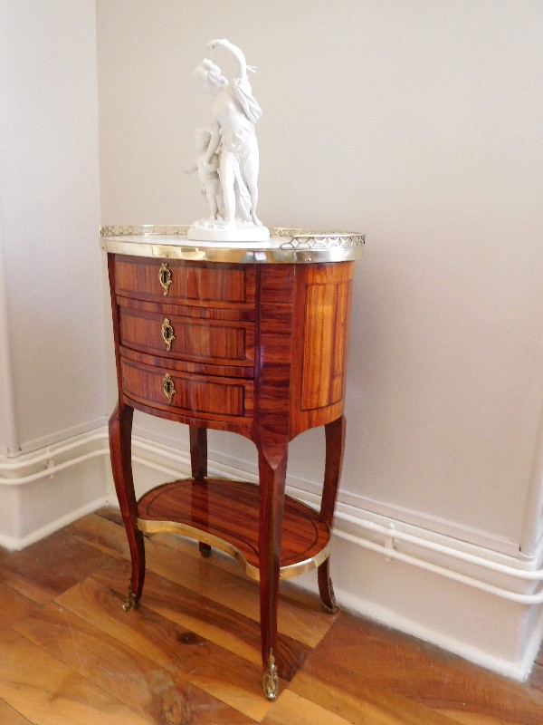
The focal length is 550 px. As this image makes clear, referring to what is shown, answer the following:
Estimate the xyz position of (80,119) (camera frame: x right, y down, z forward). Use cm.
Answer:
(-60, -77, 173)

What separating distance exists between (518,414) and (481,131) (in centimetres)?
62

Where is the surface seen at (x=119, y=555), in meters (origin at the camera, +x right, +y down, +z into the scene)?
(-0.47, 0.59, 1.69)

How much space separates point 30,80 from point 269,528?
4.63 ft

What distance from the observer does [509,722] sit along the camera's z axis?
1146 mm

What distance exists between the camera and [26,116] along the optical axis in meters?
1.58

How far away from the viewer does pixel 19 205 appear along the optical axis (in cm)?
160

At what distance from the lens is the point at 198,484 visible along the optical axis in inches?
62.0

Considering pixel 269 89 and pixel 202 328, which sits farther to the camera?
pixel 269 89

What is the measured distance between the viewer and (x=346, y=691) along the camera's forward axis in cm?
122

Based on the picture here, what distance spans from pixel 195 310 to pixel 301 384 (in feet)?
0.84

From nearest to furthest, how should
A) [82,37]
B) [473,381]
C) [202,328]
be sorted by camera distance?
[202,328]
[473,381]
[82,37]

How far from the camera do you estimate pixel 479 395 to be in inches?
49.8

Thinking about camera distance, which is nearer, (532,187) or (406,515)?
(532,187)

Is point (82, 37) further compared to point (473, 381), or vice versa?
point (82, 37)

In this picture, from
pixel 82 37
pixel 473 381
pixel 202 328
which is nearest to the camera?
pixel 202 328

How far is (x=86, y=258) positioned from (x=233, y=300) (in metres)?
0.98

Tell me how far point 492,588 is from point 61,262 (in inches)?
60.0

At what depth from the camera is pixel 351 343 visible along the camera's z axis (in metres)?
1.43

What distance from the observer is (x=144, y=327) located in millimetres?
1161

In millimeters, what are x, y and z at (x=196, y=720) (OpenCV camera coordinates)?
(-154, 736, 1131)

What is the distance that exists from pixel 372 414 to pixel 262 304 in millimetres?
533

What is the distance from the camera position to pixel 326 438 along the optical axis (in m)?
1.38
